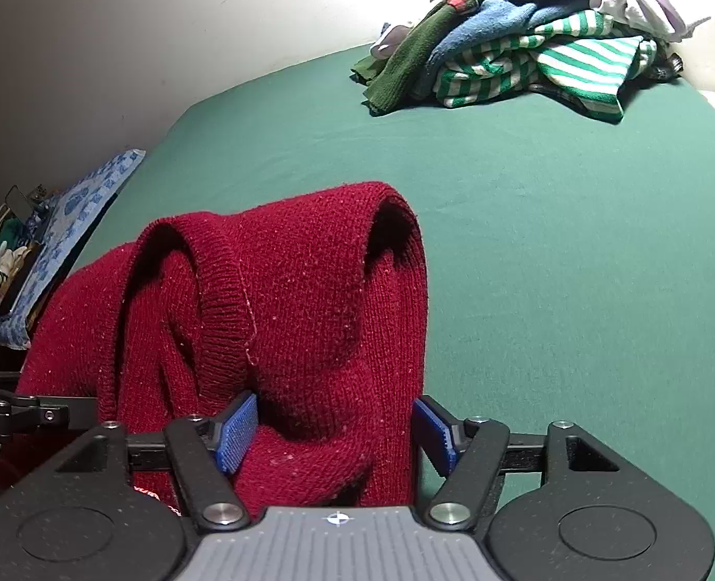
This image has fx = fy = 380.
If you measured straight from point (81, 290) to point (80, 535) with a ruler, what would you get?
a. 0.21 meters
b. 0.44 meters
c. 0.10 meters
a
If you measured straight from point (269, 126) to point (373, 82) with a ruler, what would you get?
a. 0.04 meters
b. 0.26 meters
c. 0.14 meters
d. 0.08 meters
c
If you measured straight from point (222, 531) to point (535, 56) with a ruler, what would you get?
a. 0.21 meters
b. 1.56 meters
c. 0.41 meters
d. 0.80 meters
c
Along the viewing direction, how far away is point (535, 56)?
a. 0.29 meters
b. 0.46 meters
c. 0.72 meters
a
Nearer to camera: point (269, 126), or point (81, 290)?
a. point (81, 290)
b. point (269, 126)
a
